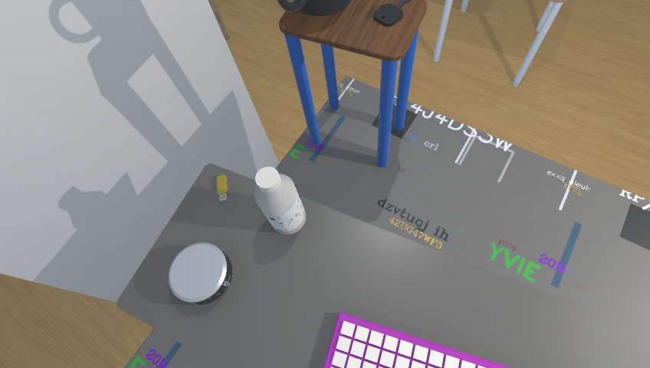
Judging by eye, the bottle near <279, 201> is 0.47 metres from the camera.
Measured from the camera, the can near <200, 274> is 0.51 metres away.
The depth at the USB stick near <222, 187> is 0.60 metres.
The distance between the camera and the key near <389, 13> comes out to 0.40 metres.
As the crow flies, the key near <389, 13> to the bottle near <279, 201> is 0.26 metres.
